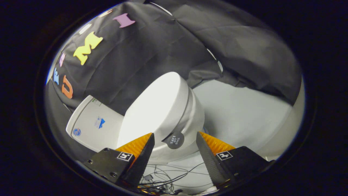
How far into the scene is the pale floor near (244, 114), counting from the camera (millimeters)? 419 mm
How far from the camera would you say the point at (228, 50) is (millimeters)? 415 mm
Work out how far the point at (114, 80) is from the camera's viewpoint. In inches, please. 29.9 in
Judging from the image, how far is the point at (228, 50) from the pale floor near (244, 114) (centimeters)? 49.6 cm
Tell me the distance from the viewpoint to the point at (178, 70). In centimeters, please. 96.1 cm
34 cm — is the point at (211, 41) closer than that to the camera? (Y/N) N
